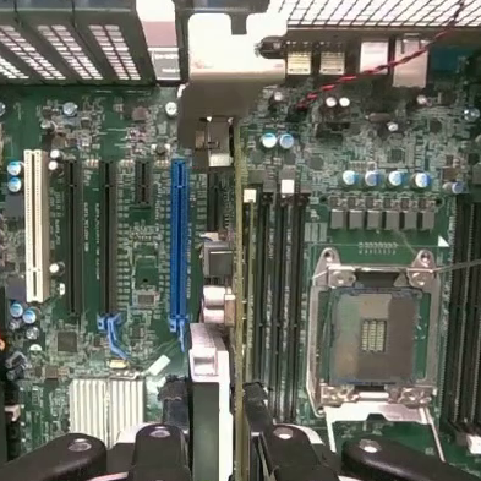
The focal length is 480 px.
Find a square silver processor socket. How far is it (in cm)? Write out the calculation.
Pixel: (371, 338)
Endpoints: (371, 398), (375, 265)
Size in pixels = sqrt((375 - 371)^2 + (398 - 265)^2) = 133 px
True size: about 8.0 cm
Depth = focal length * true size / size in pixels = 480 * 8.0 / 133 = 28.9 cm
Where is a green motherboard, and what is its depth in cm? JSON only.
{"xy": [381, 136], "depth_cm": 27.4}
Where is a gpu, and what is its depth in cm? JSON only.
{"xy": [211, 373], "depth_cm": 13.6}
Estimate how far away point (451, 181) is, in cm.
27.5
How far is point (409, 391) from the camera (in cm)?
28.3
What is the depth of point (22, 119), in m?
0.277
